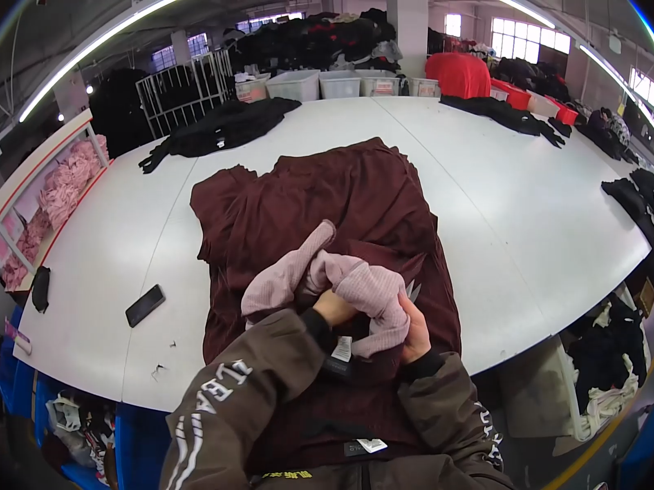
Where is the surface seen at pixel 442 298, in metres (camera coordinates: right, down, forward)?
(0.240, 0.112, 0.477)

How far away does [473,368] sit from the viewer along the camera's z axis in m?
0.456

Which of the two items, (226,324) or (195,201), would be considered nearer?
(226,324)

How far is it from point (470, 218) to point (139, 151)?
97.83 inches

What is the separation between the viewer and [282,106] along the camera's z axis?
1.605m

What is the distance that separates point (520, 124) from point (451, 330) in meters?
1.997

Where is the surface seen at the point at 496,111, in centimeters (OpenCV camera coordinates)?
(130.3, -102.5, 140.6)

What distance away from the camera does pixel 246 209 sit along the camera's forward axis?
2.015 ft

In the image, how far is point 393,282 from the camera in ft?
1.144

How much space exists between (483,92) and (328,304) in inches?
204.41

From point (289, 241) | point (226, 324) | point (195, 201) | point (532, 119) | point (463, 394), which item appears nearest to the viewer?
point (463, 394)

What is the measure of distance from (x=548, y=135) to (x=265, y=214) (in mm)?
2615

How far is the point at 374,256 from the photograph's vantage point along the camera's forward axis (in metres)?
0.453

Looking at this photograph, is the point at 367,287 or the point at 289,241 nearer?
the point at 367,287

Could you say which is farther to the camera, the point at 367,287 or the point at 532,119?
the point at 532,119

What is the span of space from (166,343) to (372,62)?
18.588 ft

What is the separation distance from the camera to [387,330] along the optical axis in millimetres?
325

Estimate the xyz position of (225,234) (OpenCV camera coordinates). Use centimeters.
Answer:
(-25.0, -2.5, 58.3)

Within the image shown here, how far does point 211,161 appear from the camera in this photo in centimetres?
123.4

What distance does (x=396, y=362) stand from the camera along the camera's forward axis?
1.019 feet

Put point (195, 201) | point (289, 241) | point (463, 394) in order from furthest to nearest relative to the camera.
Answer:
point (195, 201) → point (289, 241) → point (463, 394)

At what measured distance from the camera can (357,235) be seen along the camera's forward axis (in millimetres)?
567

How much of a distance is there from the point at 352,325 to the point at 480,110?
1937 millimetres
